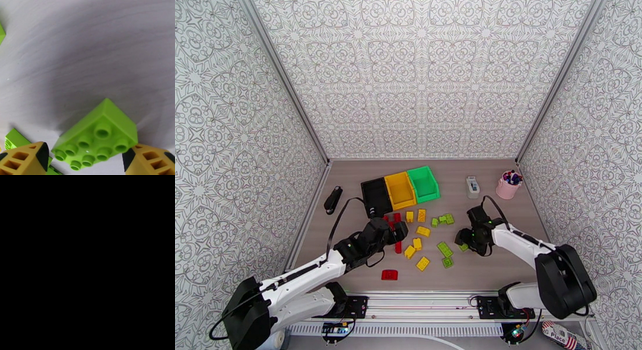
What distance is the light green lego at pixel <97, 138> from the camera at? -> 6.2 centimetres
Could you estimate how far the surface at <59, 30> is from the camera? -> 6.7 centimetres
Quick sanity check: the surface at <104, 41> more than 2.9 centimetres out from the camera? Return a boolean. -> true
